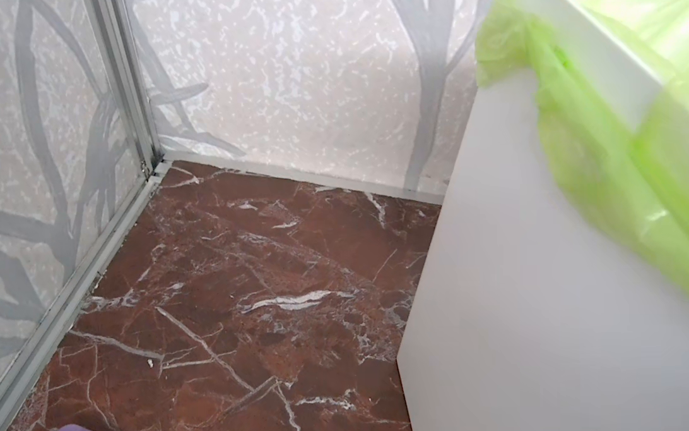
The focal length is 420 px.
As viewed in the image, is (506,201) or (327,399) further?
(327,399)

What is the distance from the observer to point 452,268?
11.19 inches

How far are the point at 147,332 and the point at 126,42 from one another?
1.105ft

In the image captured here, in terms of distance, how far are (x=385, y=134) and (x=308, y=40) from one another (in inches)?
5.67

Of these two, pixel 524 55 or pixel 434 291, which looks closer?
pixel 524 55

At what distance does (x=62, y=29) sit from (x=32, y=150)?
0.419ft

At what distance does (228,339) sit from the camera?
410 mm

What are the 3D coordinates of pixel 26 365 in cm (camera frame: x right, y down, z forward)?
(-33.8, 14.7, 39.9)

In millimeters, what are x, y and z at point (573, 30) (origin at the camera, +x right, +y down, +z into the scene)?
(79, -59, 170)

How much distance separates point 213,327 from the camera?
41.7 centimetres

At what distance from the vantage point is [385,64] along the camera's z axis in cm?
52.6

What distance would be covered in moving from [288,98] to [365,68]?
0.336 ft

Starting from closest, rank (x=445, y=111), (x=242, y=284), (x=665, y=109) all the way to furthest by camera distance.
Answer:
(x=665, y=109) < (x=242, y=284) < (x=445, y=111)

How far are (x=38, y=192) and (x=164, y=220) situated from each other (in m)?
0.14

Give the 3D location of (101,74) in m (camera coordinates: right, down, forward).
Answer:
(-0.305, -0.162, 0.524)

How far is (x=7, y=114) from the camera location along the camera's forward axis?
0.39 metres

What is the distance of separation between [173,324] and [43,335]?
164mm

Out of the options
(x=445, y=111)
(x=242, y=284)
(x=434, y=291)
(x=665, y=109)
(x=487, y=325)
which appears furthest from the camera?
(x=445, y=111)

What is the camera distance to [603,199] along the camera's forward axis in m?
0.14

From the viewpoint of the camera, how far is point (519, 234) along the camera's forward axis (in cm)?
20.7

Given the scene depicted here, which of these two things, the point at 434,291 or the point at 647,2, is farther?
the point at 434,291

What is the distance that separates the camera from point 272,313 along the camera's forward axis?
437 millimetres

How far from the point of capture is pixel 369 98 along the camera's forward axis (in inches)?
21.81
